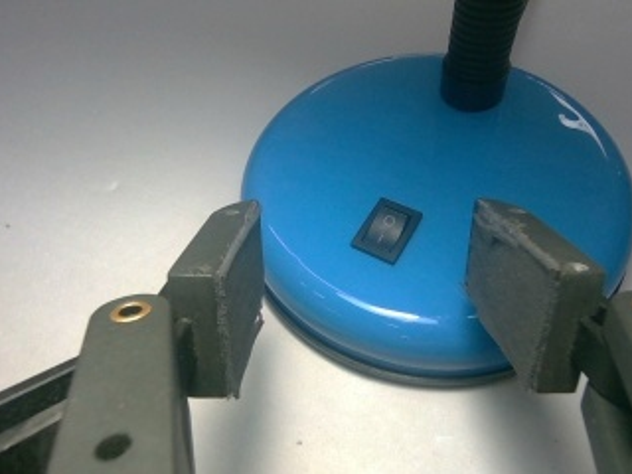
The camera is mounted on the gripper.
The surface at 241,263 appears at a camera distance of 84 millimetres.
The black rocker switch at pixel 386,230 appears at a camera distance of 134 millimetres.
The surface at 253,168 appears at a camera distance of 158 millimetres.
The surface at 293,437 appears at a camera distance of 128 millimetres.
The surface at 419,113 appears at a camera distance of 162 millimetres.
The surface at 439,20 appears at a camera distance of 240 millimetres.
